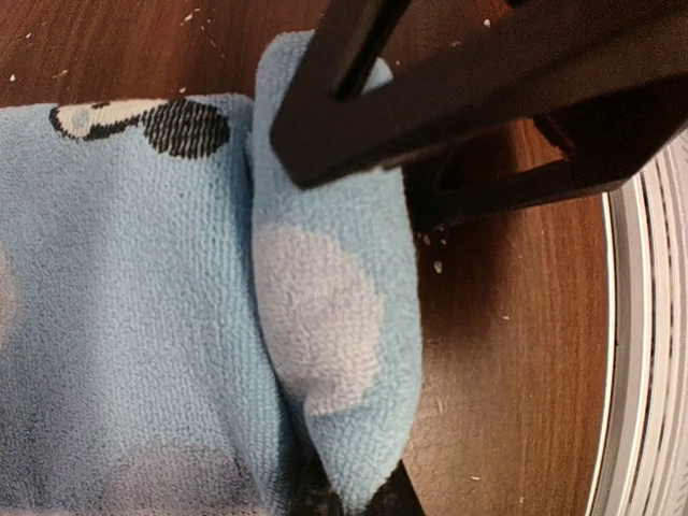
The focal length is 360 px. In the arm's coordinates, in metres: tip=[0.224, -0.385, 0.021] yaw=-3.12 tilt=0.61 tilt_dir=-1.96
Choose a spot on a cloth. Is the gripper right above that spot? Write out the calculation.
Cloth: at (146, 403)
Where the gripper would land: (344, 439)
Offset right in the image ~ -0.057 m
Offset up in the image ~ 0.017 m
Image right, in the arm's axes = (cos(yaw), sin(yaw)) = (cos(-3.12), sin(-3.12)) = (-1.000, -0.022)
Image up, in the arm's axes = (-sin(yaw), cos(yaw)) = (0.022, -1.000)
Move = offset right * image right + offset up * image up = -0.057 * (-1.000, -0.022) + 0.017 * (0.022, -1.000) = (0.057, -0.016) m
Target = tip + move = (0.224, -0.385) + (0.057, -0.016) = (0.281, -0.401) m
Length of the move = sqrt(0.057**2 + (-0.016)**2) = 0.059 m
Lined up (within 0.02 m)? 0.059 >= 0.02, so no
